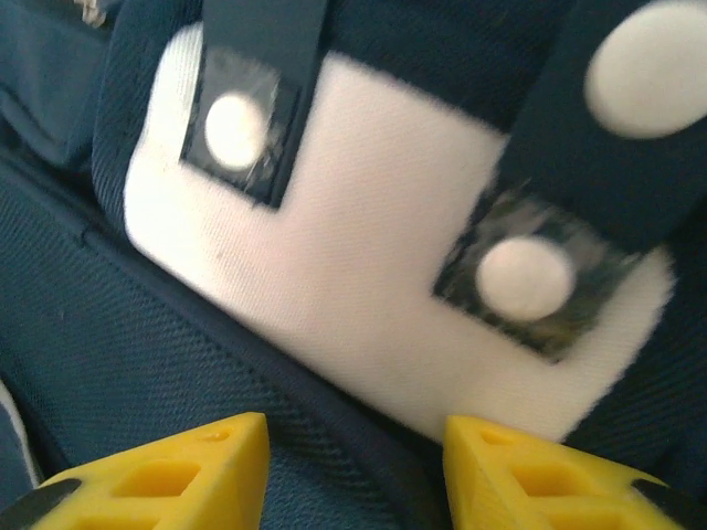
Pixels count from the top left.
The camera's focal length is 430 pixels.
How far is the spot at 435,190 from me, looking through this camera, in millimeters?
76

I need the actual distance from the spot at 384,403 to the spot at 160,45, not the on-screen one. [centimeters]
9.4

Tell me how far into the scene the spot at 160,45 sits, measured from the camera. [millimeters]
96

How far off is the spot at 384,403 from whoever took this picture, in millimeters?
93

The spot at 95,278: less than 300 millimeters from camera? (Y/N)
Y.

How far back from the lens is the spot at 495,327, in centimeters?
7.9

